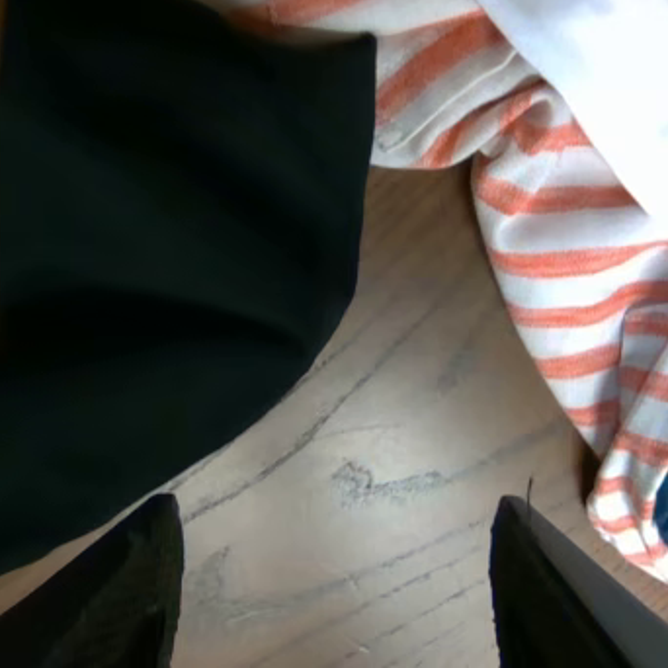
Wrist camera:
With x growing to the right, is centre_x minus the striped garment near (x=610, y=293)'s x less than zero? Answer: yes
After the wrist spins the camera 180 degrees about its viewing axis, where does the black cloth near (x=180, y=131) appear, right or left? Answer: right
